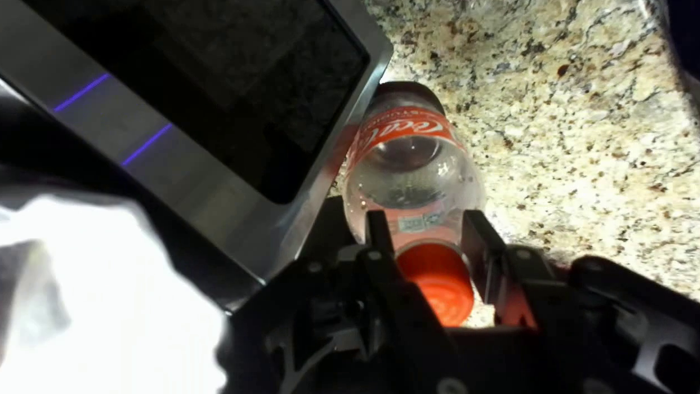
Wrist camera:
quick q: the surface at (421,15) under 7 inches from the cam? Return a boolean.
False
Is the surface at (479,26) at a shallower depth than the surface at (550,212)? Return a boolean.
True
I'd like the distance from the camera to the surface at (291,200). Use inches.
That's 7.0 inches.
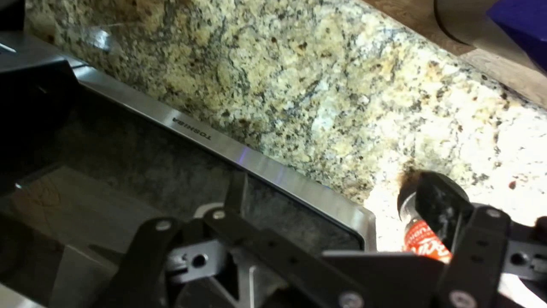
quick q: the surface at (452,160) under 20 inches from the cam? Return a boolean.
True
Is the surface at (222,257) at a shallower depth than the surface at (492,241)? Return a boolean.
False
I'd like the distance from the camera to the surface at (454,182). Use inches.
That's 13.7 inches.
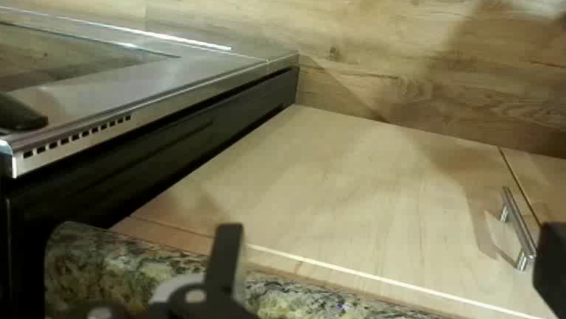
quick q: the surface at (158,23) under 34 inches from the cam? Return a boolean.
False
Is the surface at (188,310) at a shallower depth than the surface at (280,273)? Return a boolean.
True
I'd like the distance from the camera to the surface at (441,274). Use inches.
That's 17.2 inches.
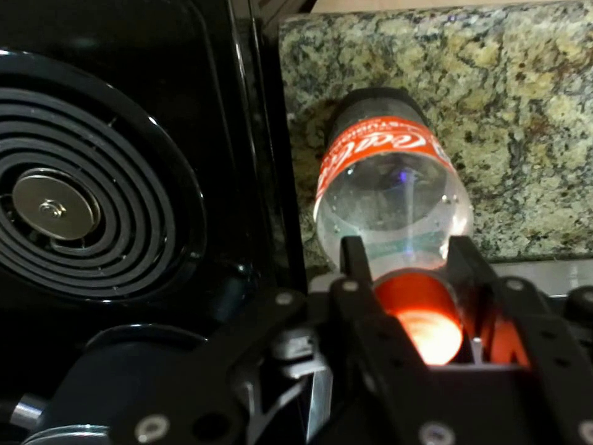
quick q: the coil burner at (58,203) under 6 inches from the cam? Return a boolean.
False
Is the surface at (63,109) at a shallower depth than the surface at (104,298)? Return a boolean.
True
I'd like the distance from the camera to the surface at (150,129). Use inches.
That's 12.4 inches.
